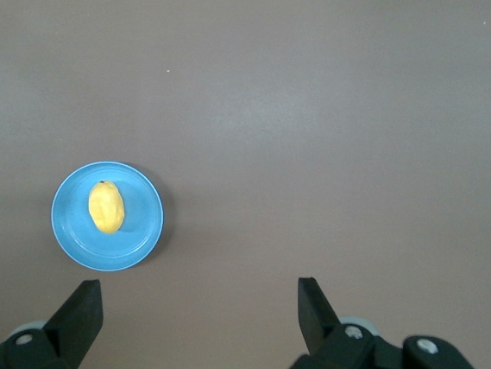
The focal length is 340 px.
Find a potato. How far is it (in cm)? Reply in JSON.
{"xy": [106, 206], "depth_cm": 55.3}
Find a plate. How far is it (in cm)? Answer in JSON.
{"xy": [139, 232], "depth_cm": 61.3}
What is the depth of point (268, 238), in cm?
63.0
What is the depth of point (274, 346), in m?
0.642
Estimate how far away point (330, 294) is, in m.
0.641
